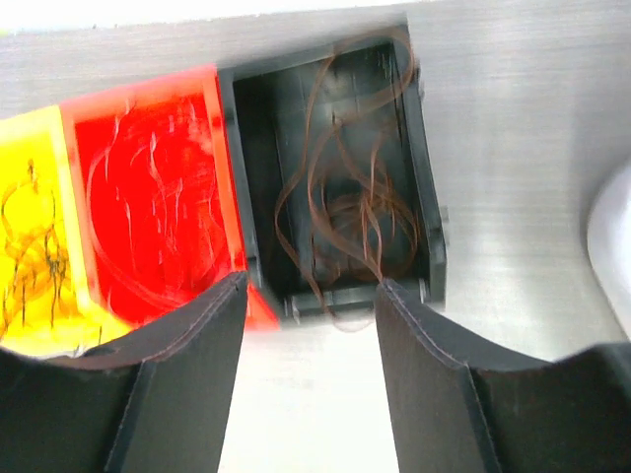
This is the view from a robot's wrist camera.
1. Tell me how far into the scene the black bin @ (x=424, y=207) sits, measured from the camera. [cm] Round it.
About 22 cm
2. Give me the range from the camera to the red bin @ (x=149, y=177). [cm] Round it.
About 30 cm
3. How far does pixel (x=588, y=112) lie from the point of view of this shot, in cm? Round it.
About 27 cm
4. In this image, which is closer: pixel (x=116, y=45) or pixel (x=429, y=55)?
Pixel (x=429, y=55)
5. Please determine how far apart the red bin @ (x=149, y=177) and pixel (x=146, y=317) are. [cm] Round it.
About 11 cm
6. I want to know how far pixel (x=146, y=317) is from the camera. [cm] Round it.
About 30 cm
